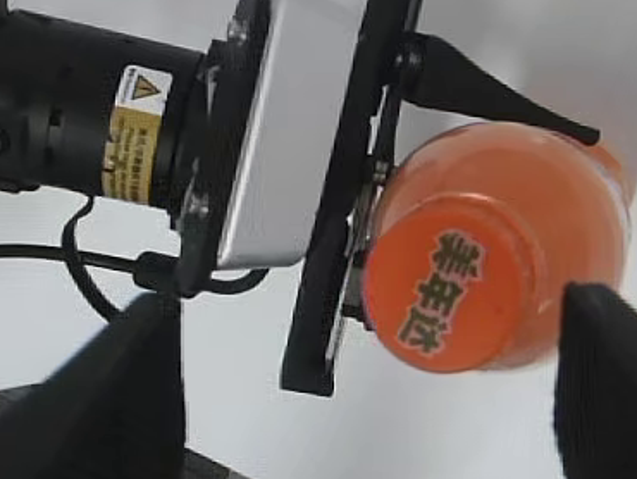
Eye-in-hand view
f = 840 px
is the cap at <450, 283> more right than the gripper fingers -> yes
